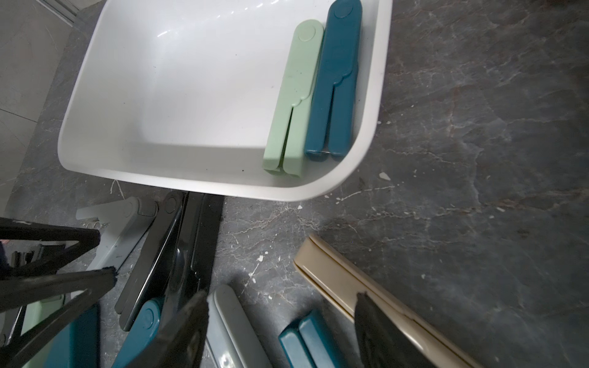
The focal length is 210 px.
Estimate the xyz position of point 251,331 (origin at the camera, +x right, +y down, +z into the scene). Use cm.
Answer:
(-2.8, 12.1, 18.2)

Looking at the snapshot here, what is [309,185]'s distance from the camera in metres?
0.12

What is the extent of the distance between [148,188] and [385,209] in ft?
0.94

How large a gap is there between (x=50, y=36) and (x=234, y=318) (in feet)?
2.57

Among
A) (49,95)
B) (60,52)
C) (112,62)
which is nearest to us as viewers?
(112,62)

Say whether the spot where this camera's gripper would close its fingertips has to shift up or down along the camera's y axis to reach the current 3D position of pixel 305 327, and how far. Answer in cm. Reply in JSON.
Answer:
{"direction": "down", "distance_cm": 4.5}

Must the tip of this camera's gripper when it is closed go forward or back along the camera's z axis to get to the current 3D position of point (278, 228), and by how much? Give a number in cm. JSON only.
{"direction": "forward", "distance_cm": 10.5}

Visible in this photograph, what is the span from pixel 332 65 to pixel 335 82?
0.052 feet

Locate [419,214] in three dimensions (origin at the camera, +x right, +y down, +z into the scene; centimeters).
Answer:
(10.6, 2.2, 16.0)

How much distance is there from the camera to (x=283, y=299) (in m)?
0.18

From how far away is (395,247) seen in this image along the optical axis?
6.36 inches

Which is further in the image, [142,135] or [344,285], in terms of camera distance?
[142,135]

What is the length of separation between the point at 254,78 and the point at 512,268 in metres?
0.27

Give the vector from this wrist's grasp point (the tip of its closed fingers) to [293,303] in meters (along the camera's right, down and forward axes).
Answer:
(0.008, 0.047, 0.085)

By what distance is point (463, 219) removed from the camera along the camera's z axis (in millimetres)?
150

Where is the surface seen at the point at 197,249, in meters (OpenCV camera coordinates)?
(-0.081, 0.057, 0.194)

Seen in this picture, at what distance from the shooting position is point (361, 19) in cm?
18.0

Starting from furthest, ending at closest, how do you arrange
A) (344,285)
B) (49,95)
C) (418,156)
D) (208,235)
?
(49,95), (208,235), (418,156), (344,285)

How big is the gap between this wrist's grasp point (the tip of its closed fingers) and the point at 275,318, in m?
0.11

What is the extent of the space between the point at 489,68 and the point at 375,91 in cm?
12.4

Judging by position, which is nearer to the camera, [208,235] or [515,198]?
[515,198]

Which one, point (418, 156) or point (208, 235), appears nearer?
point (418, 156)

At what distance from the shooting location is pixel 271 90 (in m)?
0.23

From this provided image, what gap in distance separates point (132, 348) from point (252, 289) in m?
0.13

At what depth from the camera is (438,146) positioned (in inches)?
6.50

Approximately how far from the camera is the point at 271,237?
0.20m

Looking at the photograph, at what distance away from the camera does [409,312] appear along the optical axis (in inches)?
5.38
